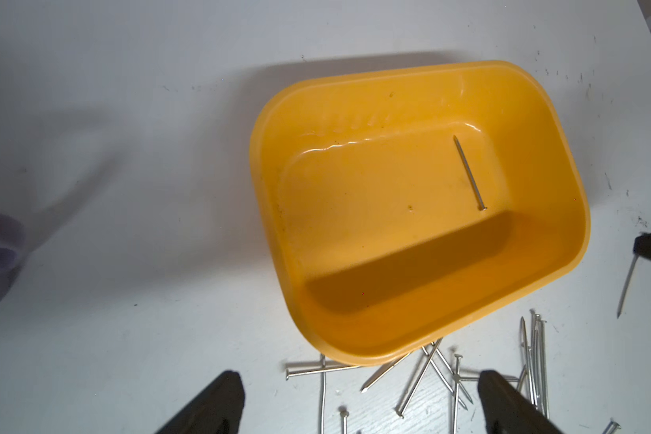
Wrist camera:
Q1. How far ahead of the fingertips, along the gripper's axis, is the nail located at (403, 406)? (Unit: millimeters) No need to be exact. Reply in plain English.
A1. Depth-wise, along the approach, the nail located at (403, 406) lies in front of the fingers by 66 mm.

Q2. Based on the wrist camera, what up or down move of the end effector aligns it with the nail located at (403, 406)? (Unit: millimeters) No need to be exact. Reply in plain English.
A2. The TCP, moving up or down in the tool frame to center on the nail located at (403, 406), needs to go 121 mm down.

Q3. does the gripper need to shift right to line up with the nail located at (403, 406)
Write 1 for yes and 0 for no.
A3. 1

